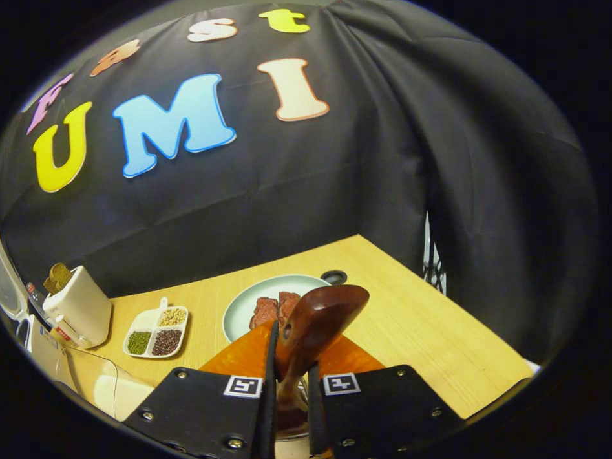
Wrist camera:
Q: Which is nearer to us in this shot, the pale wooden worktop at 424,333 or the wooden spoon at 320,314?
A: wooden spoon
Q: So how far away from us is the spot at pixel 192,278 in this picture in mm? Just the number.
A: 537
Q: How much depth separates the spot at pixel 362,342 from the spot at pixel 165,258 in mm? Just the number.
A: 246
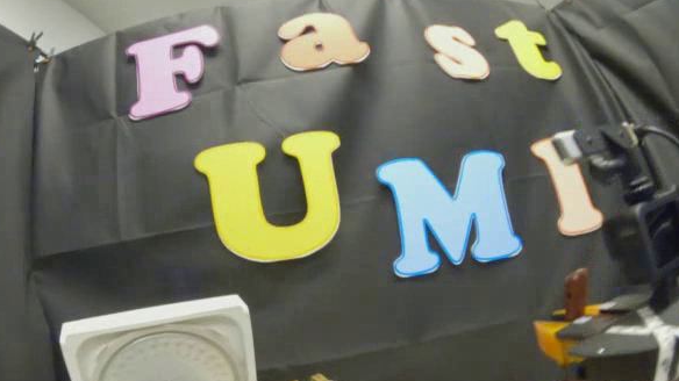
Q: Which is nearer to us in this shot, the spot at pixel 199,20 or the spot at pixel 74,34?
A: spot at pixel 199,20
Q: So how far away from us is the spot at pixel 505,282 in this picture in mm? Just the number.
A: 904
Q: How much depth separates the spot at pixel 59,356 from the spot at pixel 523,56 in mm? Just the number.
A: 387
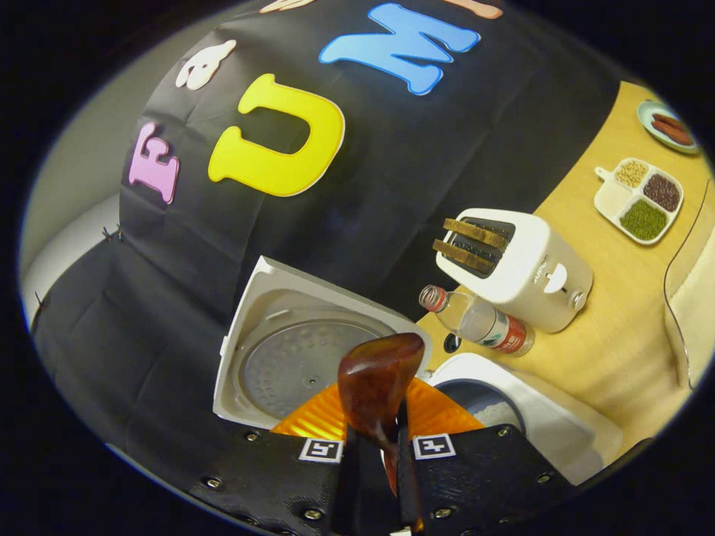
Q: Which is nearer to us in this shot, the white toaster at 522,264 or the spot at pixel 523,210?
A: white toaster at 522,264
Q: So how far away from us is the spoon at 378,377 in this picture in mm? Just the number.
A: 75
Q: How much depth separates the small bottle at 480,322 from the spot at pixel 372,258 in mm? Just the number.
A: 296
